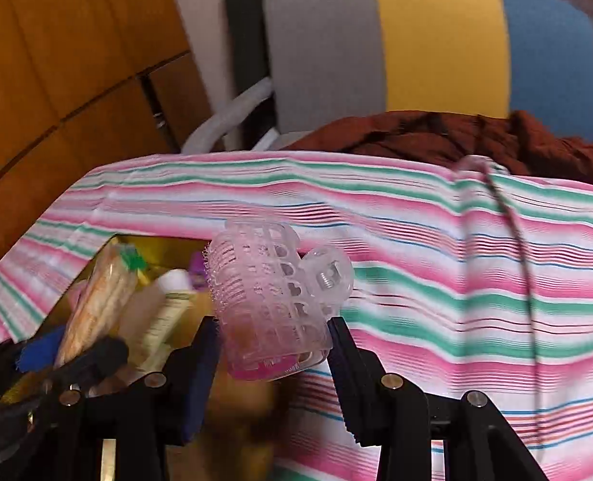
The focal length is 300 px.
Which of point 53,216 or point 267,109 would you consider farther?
point 267,109

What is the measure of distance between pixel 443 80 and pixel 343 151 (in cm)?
43.5

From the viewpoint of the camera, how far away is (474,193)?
30.9cm

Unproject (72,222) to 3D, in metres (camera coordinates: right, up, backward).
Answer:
(-0.437, 0.037, -0.458)

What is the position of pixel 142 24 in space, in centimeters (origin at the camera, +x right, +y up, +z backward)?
(-57.3, 85.2, -80.4)

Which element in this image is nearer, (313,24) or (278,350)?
(278,350)

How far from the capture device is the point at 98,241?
0.388m

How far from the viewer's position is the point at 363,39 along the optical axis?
2.250 feet

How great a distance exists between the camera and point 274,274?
4.44 inches

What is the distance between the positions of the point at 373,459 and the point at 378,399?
0.120 m

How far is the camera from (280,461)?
0.156m

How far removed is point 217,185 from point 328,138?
309 millimetres

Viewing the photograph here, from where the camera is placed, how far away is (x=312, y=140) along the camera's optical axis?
658 millimetres

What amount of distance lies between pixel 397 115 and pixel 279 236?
529mm

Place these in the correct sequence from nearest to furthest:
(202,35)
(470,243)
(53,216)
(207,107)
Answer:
1. (470,243)
2. (53,216)
3. (202,35)
4. (207,107)

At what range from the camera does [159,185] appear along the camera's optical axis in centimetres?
46.3

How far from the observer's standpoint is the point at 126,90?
33.04 inches

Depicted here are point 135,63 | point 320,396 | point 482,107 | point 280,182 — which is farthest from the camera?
point 135,63

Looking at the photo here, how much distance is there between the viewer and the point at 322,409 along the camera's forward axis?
18.0 cm

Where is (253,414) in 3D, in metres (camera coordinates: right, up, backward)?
(-0.028, -0.123, -0.181)

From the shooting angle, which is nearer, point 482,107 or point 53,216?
point 53,216

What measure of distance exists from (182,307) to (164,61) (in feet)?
3.950

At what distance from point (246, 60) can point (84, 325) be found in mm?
1075
